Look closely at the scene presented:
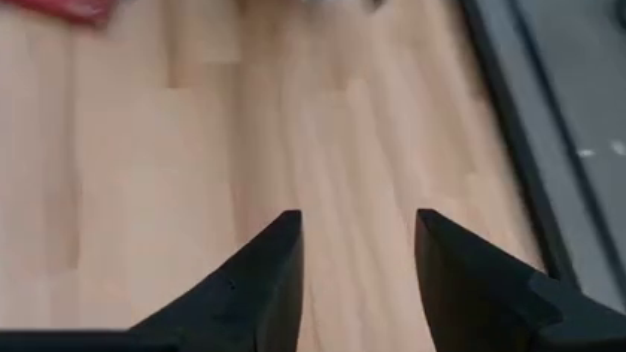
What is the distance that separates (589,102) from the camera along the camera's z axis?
1824 millimetres

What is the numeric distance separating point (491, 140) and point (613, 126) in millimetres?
1646

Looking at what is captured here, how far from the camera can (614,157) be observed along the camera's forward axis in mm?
1757

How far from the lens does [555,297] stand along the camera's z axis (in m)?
0.068

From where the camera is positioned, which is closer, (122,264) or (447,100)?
(122,264)

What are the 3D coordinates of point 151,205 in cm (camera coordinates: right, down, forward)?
(-12.2, 2.1, 36.8)

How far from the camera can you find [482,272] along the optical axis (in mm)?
76

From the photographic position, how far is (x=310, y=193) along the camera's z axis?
411 millimetres

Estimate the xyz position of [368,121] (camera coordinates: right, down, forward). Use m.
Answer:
(0.053, -0.052, 0.453)

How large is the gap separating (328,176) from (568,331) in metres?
0.364

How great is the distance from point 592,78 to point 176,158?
1.959 meters

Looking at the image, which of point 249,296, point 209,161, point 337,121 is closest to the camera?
point 249,296

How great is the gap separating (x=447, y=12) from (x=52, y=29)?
39.9cm

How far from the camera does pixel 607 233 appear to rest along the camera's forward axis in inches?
63.87

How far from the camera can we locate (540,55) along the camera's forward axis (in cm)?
183.5

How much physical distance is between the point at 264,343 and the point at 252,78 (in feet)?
1.265

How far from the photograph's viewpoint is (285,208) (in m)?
0.399

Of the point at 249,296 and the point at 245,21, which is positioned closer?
the point at 249,296

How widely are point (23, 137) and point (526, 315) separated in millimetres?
382

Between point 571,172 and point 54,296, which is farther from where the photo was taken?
point 571,172

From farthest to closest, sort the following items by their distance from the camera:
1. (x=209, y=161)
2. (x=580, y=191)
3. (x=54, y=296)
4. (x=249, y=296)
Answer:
(x=580, y=191), (x=209, y=161), (x=54, y=296), (x=249, y=296)

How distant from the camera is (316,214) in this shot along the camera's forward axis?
40.6 cm

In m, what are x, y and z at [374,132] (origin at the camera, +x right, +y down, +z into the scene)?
(0.058, -0.042, 0.451)
